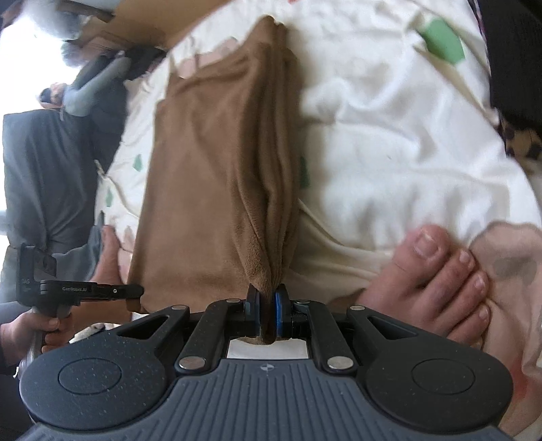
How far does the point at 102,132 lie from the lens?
570mm

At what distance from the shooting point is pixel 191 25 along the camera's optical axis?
0.49 meters

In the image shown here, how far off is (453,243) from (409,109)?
0.10 meters

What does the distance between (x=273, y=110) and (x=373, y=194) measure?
100 millimetres

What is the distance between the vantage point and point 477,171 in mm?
111

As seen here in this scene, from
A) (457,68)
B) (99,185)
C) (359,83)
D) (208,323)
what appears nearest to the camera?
(208,323)

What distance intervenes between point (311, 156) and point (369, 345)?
159 mm

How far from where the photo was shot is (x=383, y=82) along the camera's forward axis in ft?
0.51

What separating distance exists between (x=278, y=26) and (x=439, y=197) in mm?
255

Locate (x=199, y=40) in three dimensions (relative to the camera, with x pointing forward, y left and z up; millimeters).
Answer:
(381, 142, 378)

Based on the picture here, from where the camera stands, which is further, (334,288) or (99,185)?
(99,185)

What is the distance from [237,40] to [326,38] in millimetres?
173

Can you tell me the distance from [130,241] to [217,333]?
1.509 feet

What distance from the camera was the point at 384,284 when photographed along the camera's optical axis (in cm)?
13.5

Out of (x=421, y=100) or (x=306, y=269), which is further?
(x=306, y=269)

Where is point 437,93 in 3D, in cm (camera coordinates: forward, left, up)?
(11.5, -10.6, 8.6)

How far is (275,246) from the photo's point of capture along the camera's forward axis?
139mm

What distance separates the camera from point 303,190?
19.3 centimetres

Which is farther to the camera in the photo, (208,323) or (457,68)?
(457,68)

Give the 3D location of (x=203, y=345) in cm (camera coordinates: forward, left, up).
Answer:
(6.2, 1.9, -3.2)

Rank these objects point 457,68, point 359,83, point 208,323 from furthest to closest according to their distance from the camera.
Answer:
point 359,83 → point 457,68 → point 208,323

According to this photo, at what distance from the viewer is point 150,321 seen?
0.241 feet

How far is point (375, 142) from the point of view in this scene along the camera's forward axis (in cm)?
16.1
